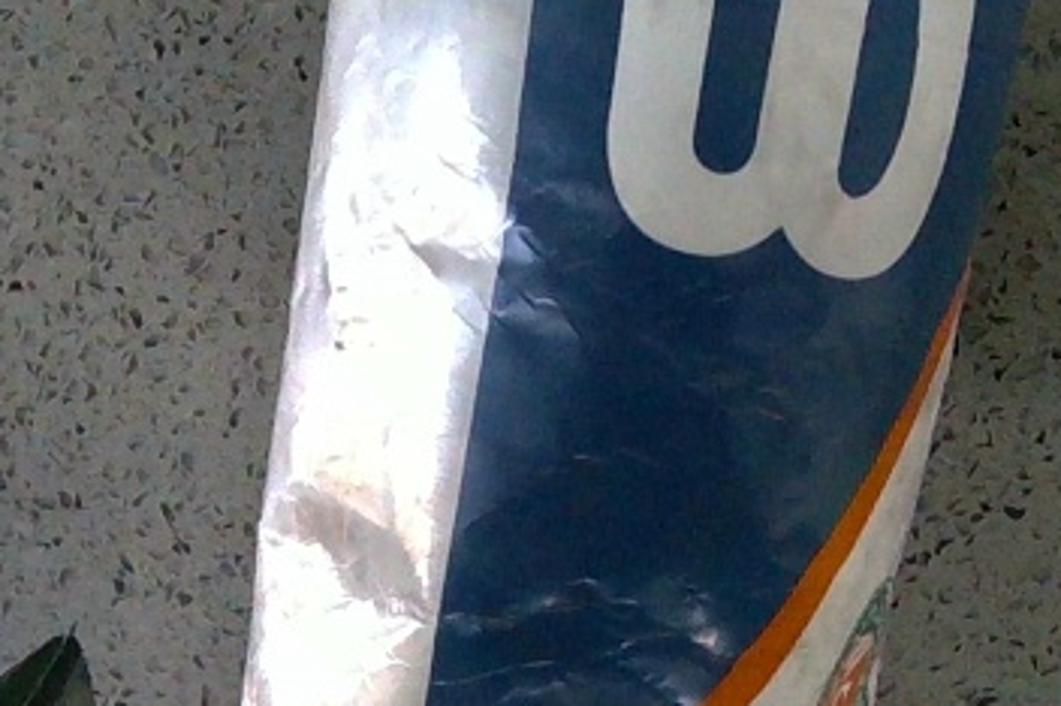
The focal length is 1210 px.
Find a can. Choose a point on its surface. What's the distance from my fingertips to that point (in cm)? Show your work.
Where the fingertips would meet: at (565, 679), depth ≈ 10.0 cm
Can: at (652, 429), depth ≈ 9.8 cm
Ahead = object depth - fingertip depth = 9.8 - 10.0 = -0.2 cm
Right of the fingertips ≈ 0.7 cm
Down from the fingertips ≈ -2.1 cm
Distance = √(ahead² + right² + down²) = √((-0.2)² + 0.7² + (-2.1)²) = 2.2 cm
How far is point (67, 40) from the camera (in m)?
0.18
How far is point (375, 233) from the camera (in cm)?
10.6
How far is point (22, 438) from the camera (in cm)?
19.2
